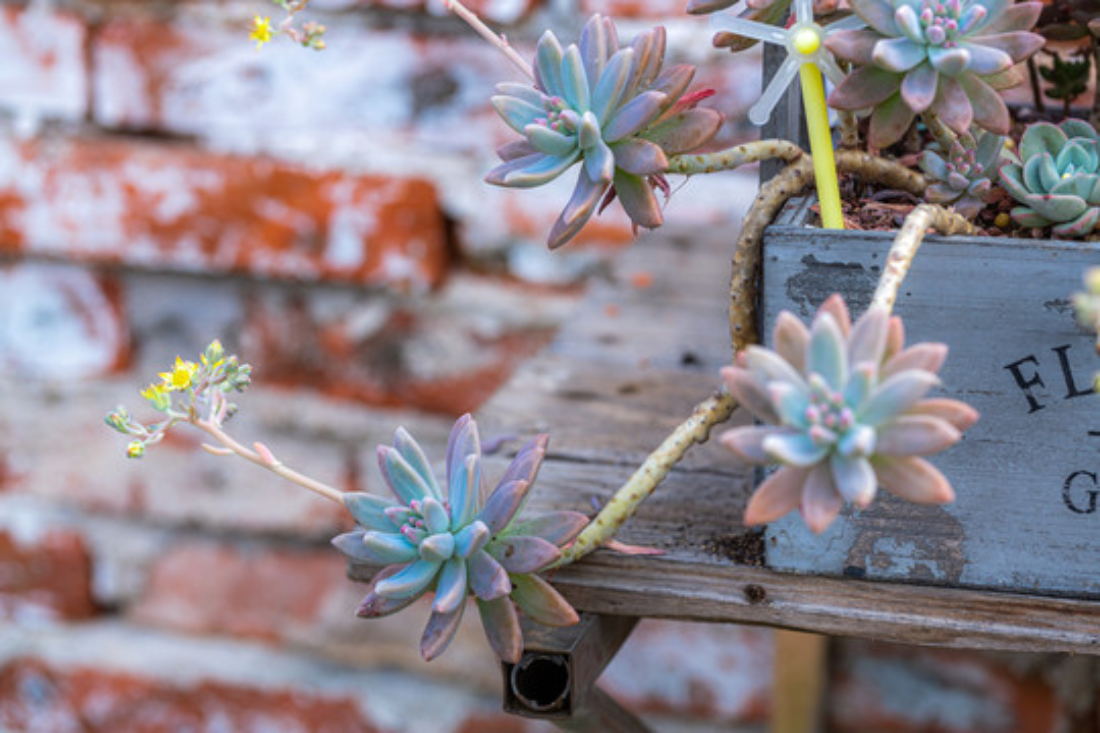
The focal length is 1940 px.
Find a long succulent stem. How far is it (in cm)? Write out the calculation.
Pixel: (746, 308)
Edges: (563, 565), (844, 153)
Size in the image = sqrt((844 - 563)**2 + (565 - 153)**2) = 499 px
Real size ~ 19.7 cm
Depth = focal length * real size / size in the image = 1940 * 19.7 / 499 = 76.6 cm
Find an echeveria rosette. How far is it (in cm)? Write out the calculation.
Pixel: (842, 416)
Edges: (722, 436), (970, 408)
Size in the image = sqrt((970 - 722)**2 + (436 - 408)**2) = 250 px
Real size ~ 7.7 cm
Depth = focal length * real size / size in the image = 1940 * 7.7 / 250 = 59.8 cm
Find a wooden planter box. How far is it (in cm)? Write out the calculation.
Pixel: (991, 375)
Edges: (925, 241), (1023, 591)
Size in the image = sqrt((1023 - 925)**2 + (591 - 241)**2) = 363 px
Real size ~ 13.8 cm
Depth = focal length * real size / size in the image = 1940 * 13.8 / 363 = 73.8 cm
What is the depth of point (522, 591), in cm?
72.9
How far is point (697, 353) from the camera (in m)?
1.11
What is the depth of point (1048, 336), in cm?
72.5
